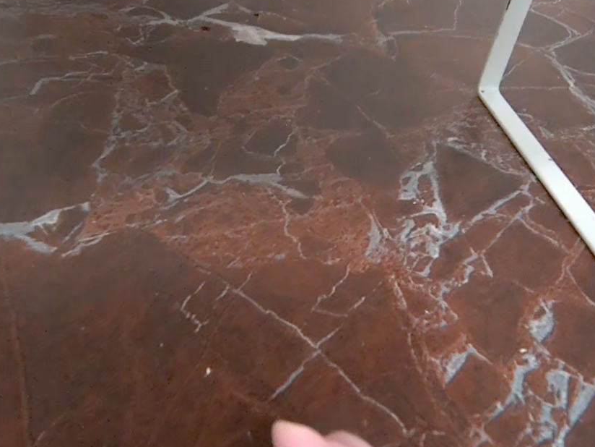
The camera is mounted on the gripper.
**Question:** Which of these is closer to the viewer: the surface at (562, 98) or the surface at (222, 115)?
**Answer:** the surface at (222, 115)

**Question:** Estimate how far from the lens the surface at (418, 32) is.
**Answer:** approx. 29.7 cm

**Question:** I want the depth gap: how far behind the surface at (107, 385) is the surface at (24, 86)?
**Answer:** approx. 8.8 cm

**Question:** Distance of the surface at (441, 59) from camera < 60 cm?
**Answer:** yes

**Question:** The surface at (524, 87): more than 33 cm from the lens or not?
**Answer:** no

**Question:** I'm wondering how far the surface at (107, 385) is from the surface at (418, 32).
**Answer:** approx. 25.7 cm

